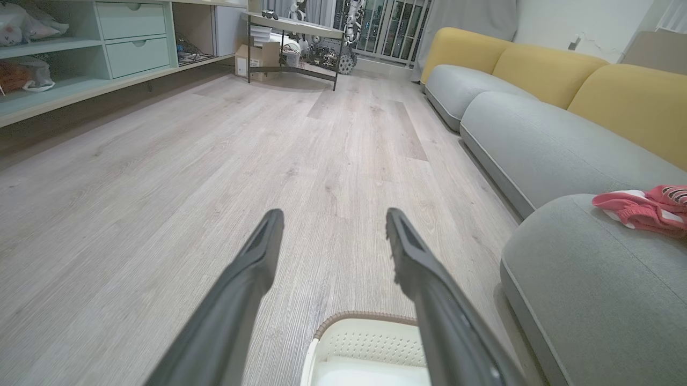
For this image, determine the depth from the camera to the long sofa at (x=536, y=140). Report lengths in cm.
It's roughly 102.3 cm from the lens.
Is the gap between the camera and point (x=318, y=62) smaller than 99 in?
no
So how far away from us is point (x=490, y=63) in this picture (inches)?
The depth is 102.2 in.
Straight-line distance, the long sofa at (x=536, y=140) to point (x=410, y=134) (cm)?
About 77.8 cm.
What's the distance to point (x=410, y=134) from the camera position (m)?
Point (x=410, y=134) sits about 1.714 m away.
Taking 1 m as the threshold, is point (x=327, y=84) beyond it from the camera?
yes
